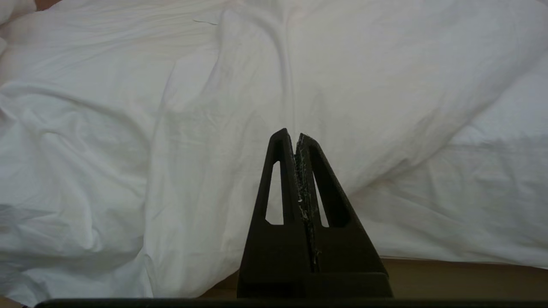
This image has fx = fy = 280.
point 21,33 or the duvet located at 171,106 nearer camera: duvet located at 171,106
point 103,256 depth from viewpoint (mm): 390
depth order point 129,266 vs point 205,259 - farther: point 129,266
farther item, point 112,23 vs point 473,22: point 112,23
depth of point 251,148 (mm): 319
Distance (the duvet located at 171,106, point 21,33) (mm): 492
